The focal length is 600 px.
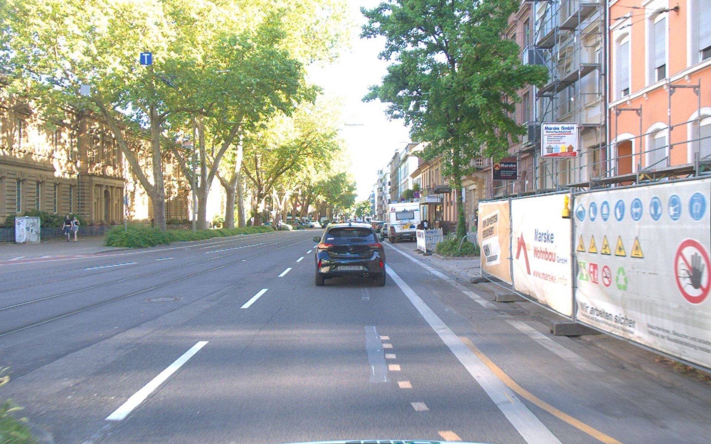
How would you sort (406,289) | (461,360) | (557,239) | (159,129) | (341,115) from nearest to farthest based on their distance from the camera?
(461,360) → (557,239) → (406,289) → (159,129) → (341,115)

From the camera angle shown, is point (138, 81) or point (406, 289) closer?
point (406, 289)

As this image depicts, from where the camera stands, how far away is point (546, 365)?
6.59 meters

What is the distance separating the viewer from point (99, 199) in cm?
5373

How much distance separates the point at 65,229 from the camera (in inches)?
1746

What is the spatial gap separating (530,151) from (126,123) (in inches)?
1416

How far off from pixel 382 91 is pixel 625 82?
9.59 m

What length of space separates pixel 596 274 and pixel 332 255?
22.3 ft

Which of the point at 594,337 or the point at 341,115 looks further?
the point at 341,115

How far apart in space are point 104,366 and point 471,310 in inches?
255

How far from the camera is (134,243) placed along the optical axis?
1347 inches

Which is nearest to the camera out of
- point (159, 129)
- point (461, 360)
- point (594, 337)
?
point (461, 360)

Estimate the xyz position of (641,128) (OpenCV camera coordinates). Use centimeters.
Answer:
(866, -265, 1845)

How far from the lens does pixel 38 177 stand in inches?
1759

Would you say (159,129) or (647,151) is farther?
(159,129)

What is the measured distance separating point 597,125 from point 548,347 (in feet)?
50.2

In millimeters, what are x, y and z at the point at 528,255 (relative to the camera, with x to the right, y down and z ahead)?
(3069, 659, 10987)

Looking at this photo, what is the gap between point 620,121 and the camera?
20.1m

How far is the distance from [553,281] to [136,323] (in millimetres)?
6469

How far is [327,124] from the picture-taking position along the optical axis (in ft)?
240

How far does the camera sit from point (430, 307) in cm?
1093

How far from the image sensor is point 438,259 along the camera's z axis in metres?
24.7

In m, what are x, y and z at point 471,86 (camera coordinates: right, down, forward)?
(4.12, -4.72, 22.44)
